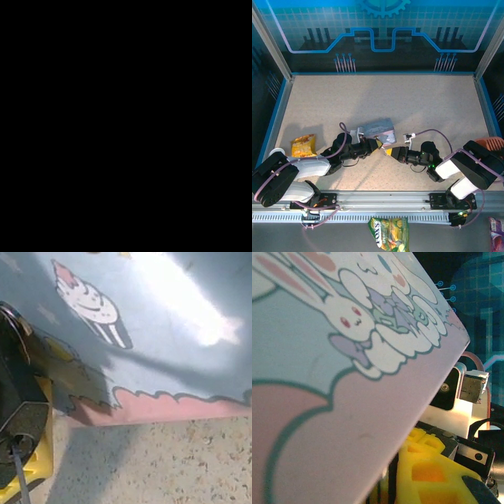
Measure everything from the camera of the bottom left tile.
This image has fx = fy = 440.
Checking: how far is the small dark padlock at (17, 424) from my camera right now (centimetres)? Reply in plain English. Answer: I'd estimate 10.3 centimeters.
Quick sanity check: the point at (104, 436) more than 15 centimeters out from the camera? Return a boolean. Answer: True
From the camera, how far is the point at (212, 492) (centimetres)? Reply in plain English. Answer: It's 20.7 centimeters away.
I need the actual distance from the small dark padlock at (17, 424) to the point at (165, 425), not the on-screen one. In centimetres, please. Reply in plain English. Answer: Somewhere around 15.9 centimeters.
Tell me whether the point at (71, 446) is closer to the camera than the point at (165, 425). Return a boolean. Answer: False
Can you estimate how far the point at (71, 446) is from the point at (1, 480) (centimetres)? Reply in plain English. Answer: My estimate is 26.8 centimeters.
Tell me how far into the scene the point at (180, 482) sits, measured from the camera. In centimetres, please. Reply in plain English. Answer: Approximately 23.1 centimeters.
